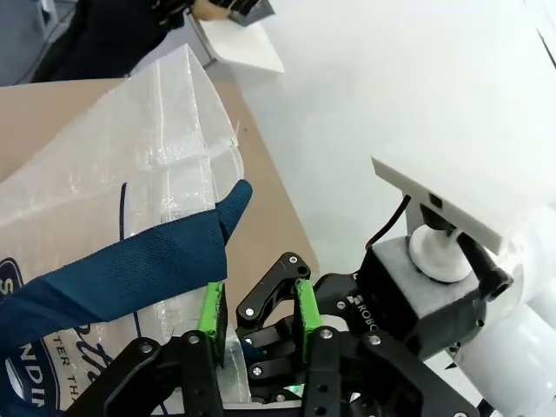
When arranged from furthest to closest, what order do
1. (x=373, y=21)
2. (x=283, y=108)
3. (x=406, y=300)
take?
(x=283, y=108)
(x=373, y=21)
(x=406, y=300)

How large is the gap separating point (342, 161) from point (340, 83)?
1.062 ft

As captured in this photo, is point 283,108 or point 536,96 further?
point 283,108

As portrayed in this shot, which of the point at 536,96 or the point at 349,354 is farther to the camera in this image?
the point at 536,96

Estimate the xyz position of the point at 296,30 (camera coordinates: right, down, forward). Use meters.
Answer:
(0.053, -0.837, 1.181)

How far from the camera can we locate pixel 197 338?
10.3cm

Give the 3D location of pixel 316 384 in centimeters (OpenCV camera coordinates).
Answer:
(0.9, 4.6, 8.1)

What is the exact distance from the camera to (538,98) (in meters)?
0.80

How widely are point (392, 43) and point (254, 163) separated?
2.581 feet

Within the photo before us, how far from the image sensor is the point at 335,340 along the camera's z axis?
10.3 cm

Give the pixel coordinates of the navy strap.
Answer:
(114, 270)

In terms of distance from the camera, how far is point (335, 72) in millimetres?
1174

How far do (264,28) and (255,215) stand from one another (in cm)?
100.8

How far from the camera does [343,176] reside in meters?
1.29

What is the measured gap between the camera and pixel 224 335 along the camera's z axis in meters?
0.12

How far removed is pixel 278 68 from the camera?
1.20 meters

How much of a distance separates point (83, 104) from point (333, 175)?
1.05m

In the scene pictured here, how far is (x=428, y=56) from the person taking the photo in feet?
3.16
